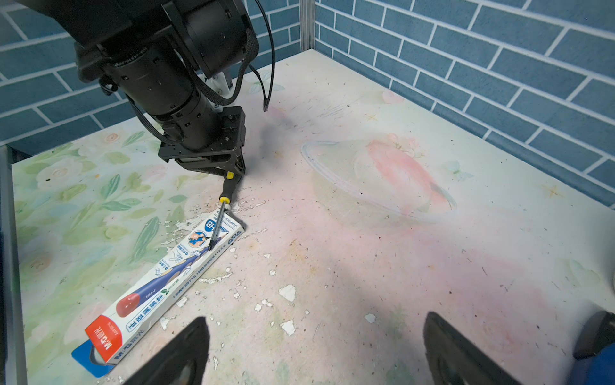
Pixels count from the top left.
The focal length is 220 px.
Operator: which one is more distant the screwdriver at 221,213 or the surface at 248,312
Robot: The screwdriver at 221,213
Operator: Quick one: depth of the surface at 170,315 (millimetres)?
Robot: 250 mm
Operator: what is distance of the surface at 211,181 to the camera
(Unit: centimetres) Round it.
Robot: 36 cm
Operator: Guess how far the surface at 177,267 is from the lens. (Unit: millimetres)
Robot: 267 mm
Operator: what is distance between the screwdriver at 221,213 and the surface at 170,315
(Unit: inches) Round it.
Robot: 5 in
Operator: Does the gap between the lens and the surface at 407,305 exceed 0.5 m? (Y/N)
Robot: N
